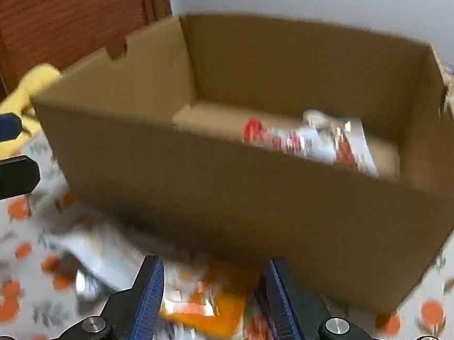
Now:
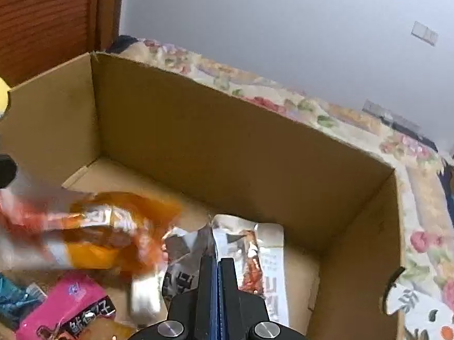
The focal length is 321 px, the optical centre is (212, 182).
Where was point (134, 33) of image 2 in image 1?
hidden
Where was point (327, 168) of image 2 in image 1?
[380, 58]
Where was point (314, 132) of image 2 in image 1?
[362, 33]
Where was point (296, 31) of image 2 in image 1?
[341, 3]
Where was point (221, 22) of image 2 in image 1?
[270, 9]
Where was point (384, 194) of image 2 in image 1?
[427, 66]
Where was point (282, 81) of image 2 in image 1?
hidden
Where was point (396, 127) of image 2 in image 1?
out of view
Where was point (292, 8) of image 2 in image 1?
out of view
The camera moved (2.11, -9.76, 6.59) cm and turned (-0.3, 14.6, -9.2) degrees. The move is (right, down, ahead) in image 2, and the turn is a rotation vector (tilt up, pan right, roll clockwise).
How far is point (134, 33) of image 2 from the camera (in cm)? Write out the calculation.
In image 1: hidden, so can't triangulate
Depth ≈ 211.1 cm
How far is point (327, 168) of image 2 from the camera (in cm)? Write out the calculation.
In image 1: (380, 58)
Lens distortion: too large to triangulate
Depth ≈ 26.0 cm
